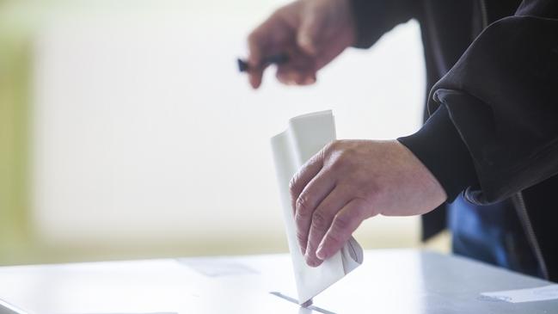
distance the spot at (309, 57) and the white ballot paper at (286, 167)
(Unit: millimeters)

~403 mm

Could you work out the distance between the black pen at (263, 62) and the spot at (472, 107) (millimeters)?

~452 mm

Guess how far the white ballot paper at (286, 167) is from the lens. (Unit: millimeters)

~937 mm

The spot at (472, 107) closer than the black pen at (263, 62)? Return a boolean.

true

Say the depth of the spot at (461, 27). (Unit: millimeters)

~1171 mm

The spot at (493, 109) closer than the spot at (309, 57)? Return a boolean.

true

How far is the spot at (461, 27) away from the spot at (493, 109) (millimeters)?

~347 mm

